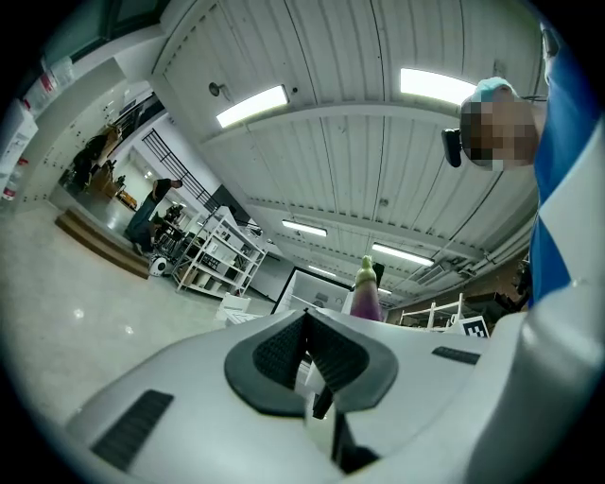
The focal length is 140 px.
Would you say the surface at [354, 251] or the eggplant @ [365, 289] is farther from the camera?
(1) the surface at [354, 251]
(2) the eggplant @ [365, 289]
(1)

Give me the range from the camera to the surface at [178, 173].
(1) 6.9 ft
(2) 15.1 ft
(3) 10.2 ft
(2)

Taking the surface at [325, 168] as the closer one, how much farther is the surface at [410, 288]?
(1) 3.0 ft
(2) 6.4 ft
(2)

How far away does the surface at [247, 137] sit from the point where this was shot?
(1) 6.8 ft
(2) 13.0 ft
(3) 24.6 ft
(1)

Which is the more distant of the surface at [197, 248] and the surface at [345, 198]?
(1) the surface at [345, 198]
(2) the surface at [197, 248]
(2)

